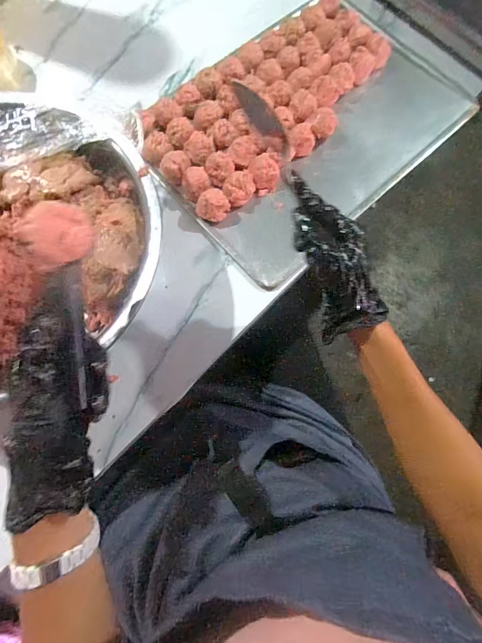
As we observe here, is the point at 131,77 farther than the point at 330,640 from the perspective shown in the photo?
Yes

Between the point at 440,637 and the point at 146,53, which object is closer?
the point at 440,637

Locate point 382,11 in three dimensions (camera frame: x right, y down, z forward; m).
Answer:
(0.236, -0.518, 0.591)

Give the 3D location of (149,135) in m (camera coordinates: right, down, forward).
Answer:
(-0.126, -0.258, 0.503)

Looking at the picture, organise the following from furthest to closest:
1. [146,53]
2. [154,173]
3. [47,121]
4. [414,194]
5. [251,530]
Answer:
[414,194], [146,53], [154,173], [47,121], [251,530]

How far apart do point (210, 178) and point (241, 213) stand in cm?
6.4

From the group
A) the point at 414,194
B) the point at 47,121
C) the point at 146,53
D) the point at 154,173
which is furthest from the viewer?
the point at 414,194

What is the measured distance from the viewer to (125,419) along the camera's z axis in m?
0.45

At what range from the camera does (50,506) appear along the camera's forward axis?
0.25 m

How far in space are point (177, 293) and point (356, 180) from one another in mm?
308

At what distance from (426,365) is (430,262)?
0.35 metres

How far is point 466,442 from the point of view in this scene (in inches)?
12.03

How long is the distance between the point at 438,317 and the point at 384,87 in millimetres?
860

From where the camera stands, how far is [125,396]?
450mm

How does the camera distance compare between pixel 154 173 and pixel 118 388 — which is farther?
pixel 154 173

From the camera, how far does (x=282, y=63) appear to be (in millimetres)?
542

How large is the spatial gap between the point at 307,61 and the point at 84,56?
346mm

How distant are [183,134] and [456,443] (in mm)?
493

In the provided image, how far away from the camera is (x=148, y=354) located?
461mm

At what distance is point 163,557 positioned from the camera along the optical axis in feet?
1.29

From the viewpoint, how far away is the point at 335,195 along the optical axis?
510mm

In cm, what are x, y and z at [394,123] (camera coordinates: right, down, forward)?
(23.8, -30.6, 54.9)

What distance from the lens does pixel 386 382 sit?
1.088ft
